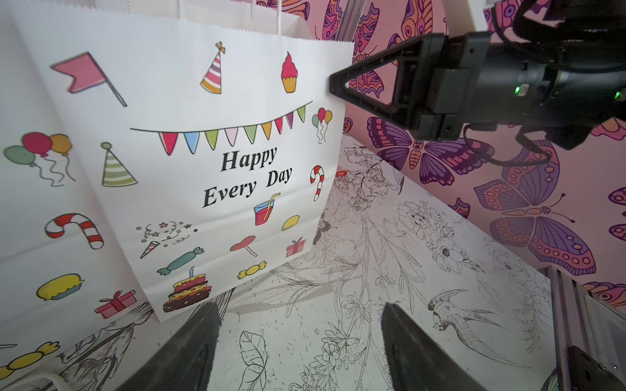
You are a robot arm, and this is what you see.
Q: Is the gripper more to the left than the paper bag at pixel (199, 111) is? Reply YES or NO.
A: NO
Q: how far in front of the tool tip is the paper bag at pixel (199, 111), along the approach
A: About 4 in along the axis.
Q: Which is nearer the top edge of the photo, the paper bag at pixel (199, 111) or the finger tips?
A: The paper bag at pixel (199, 111) is closer to the top edge than the finger tips.
